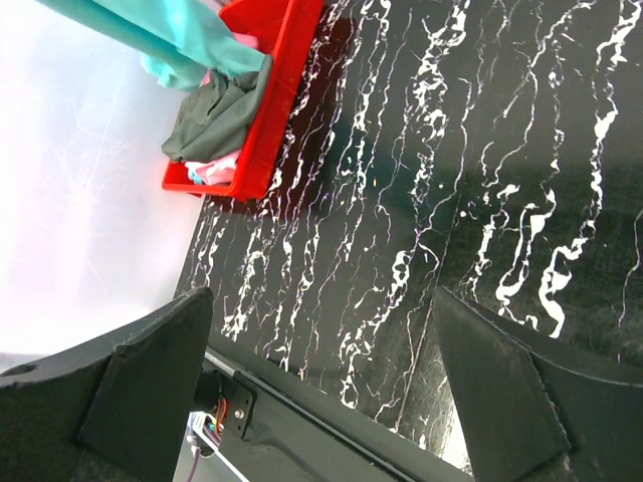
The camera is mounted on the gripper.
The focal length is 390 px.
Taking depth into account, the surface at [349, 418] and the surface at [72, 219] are 0.631m apart.
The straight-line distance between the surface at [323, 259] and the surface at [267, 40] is 0.540m.
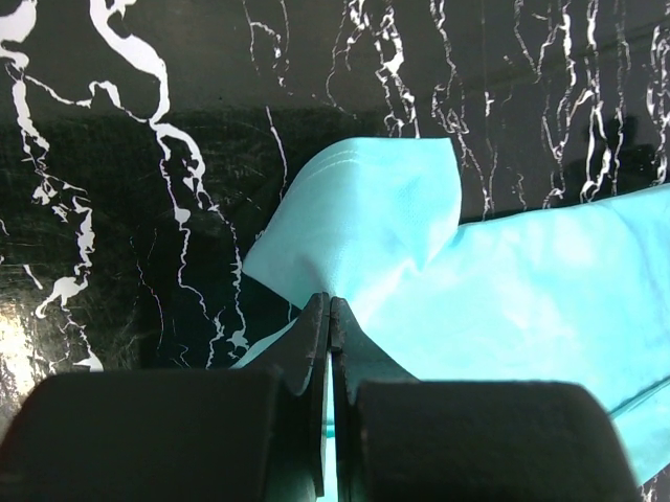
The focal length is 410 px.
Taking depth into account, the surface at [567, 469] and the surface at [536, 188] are 0.324m apart.
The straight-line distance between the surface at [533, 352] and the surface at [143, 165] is 0.315m.
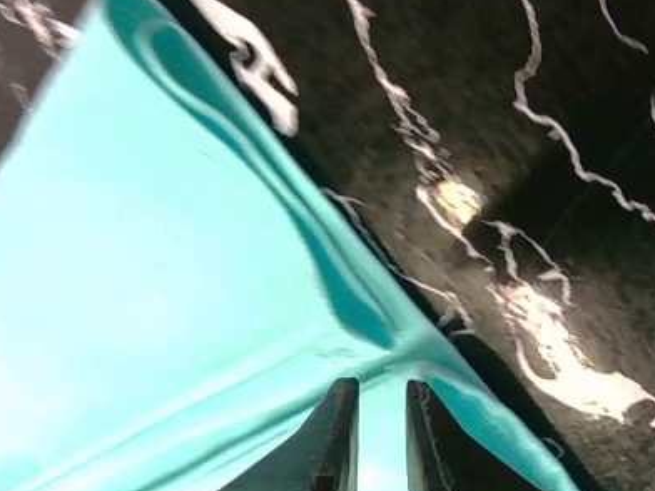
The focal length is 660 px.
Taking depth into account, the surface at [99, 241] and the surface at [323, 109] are 0.093m apart.
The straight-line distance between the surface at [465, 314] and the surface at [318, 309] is 0.040m.
